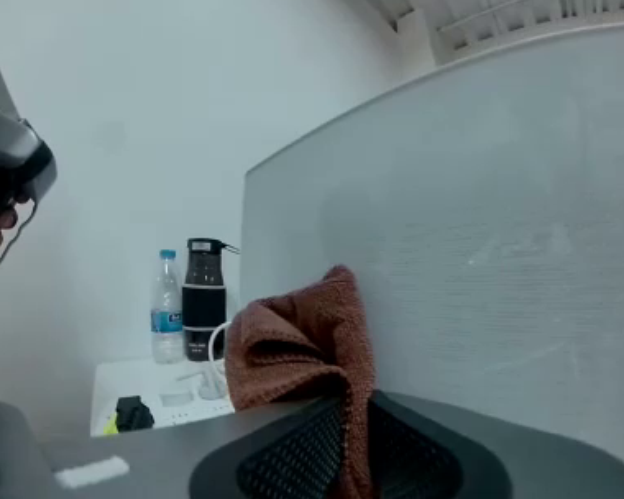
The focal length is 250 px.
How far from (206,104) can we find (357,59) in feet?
2.928

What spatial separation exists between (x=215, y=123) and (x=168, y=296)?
0.449 meters

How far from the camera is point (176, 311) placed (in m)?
0.494

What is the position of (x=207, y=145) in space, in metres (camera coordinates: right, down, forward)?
(-0.272, -0.266, 0.616)

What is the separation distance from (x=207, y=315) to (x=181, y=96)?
543mm

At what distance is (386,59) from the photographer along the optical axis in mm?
1301

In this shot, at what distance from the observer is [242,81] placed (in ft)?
2.254

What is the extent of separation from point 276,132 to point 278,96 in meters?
0.139

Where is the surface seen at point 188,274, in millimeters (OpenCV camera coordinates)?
(-263, 50, 514)

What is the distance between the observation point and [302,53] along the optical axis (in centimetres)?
85.6

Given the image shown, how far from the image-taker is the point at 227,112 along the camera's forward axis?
65.6 centimetres

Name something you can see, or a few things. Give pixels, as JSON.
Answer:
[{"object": "grey wall", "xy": [580, 284]}, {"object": "cloth", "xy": [317, 347]}]

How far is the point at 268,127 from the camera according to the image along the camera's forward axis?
2.420 feet

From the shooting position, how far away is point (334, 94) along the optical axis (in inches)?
37.36

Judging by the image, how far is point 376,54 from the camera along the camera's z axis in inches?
48.54
